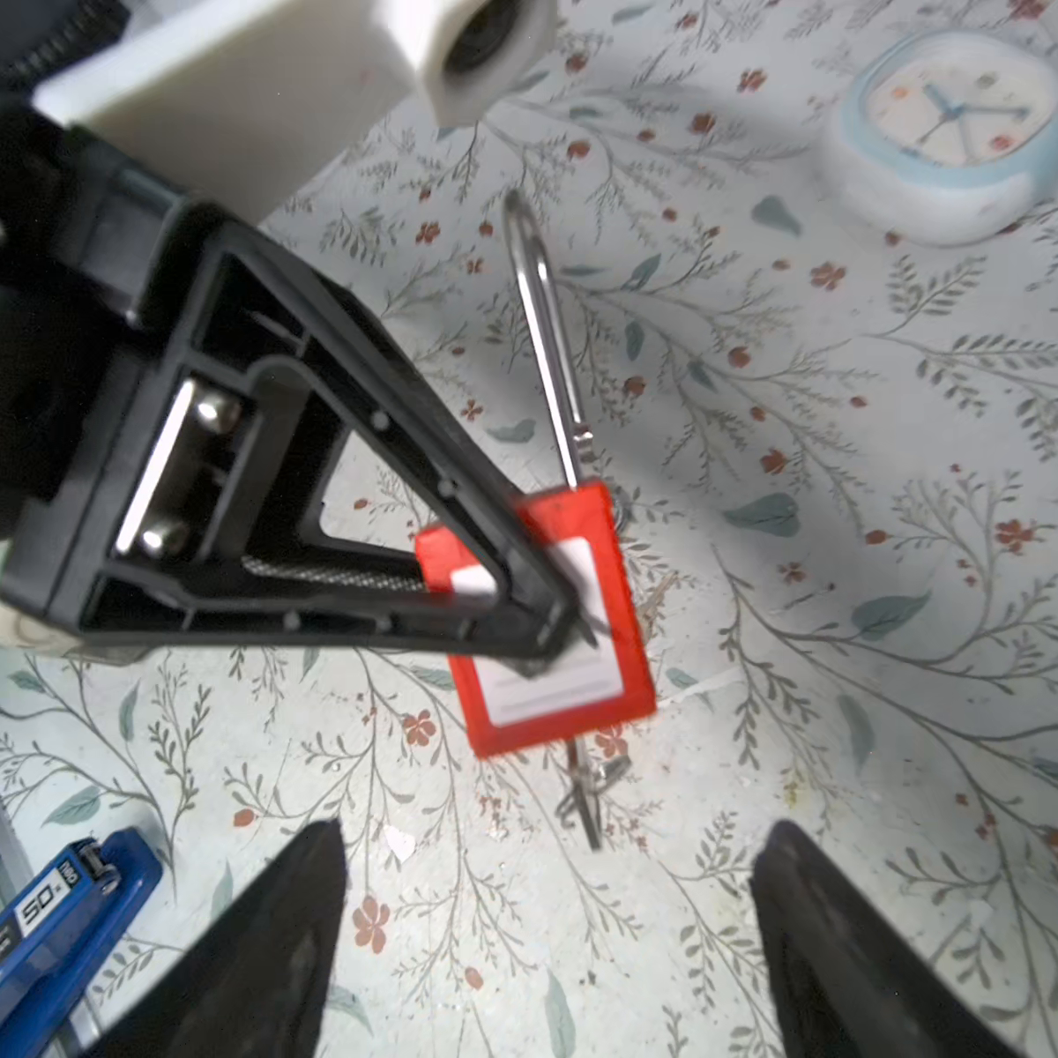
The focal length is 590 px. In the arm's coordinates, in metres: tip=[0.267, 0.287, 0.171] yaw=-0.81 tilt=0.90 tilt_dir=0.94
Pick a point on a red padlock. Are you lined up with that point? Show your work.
Red padlock: at (593, 685)
Where the gripper would land, going straight down: (640, 815)
Offset right in the picture ≈ 0.006 m (measured parallel to the ground, though from here the point appears left of the landing spot)
Offset up in the picture ≈ 0.027 m
Picture right, in the arm's axes = (cos(yaw), sin(yaw)) = (cos(-0.81), sin(-0.81)) = (0.689, -0.724)
Picture up, in the arm's axes = (-sin(yaw), cos(yaw)) = (0.724, 0.689)
Move = offset right × picture right + offset up × picture up = 0.006 × (0.689, -0.724) + 0.027 × (0.724, 0.689) = (0.024, 0.014) m
Goal = tip + move = (0.267, 0.287) + (0.024, 0.014) = (0.291, 0.301) m
Length of the move = √(0.024² + 0.014²) = 0.028 m
Lined up (within 0.02 m)? 0.028 ≥ 0.02, so no
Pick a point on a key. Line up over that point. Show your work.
Key: at (586, 792)
Where the gripper would land, going straight down: (640, 815)
Offset right in the picture ≈ -0.021 m
Offset up in the picture ≈ 0.009 m
Picture right, in the arm's axes = (cos(yaw), sin(yaw)) = (cos(-0.81), sin(-0.81)) = (0.689, -0.724)
Picture up, in the arm's axes = (-sin(yaw), cos(yaw)) = (0.724, 0.689)
Move = offset right × picture right + offset up × picture up = -0.021 × (0.689, -0.724) + 0.009 × (0.724, 0.689) = (-0.008, 0.021) m
Goal = tip + move = (0.267, 0.287) + (-0.008, 0.021) = (0.259, 0.308) m
Length of the move = √((-0.008)² + 0.021²) = 0.022 m
Lined up before the move (within 0.02 m)? 0.022 ≥ 0.02, so no
